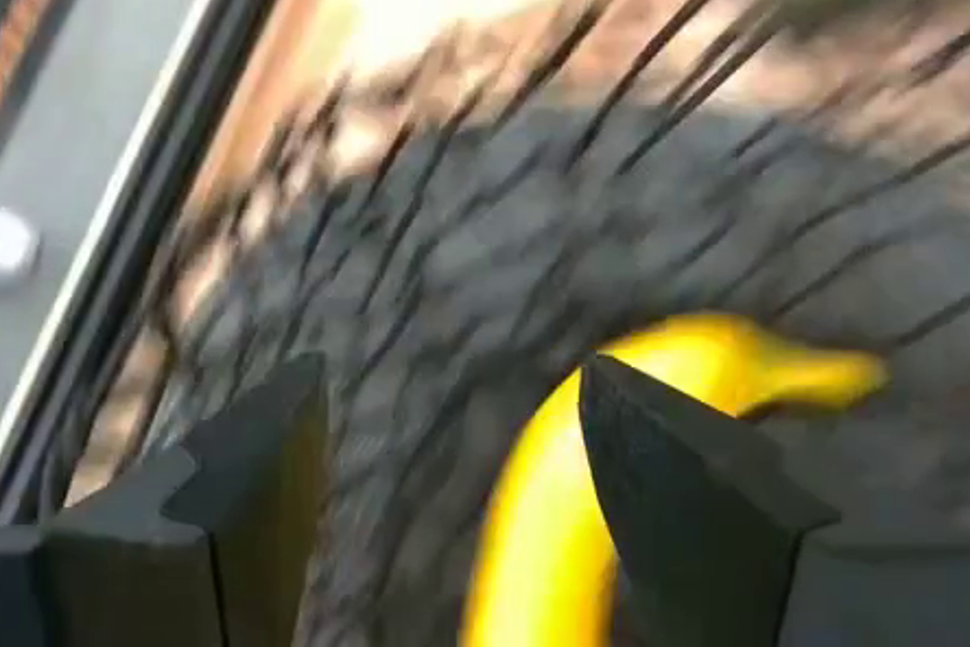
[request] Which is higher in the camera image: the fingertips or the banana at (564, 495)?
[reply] the fingertips
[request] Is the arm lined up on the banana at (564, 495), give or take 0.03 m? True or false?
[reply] false
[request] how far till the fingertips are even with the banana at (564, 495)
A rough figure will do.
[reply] 0.06 m
